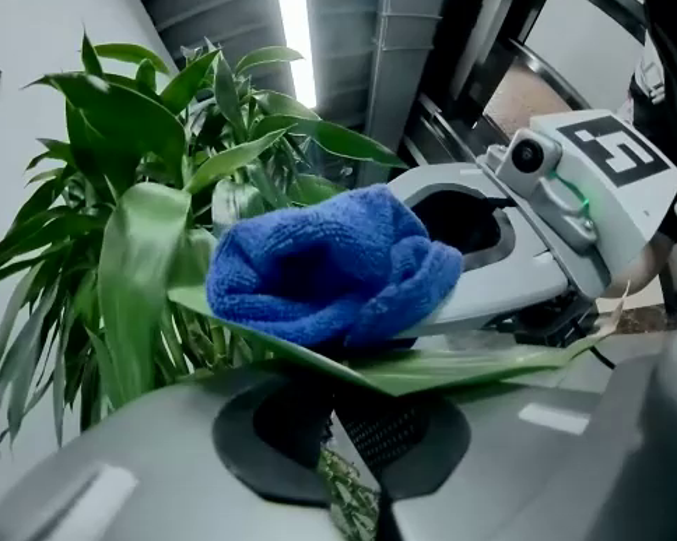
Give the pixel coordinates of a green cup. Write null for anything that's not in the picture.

null

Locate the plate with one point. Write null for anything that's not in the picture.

null

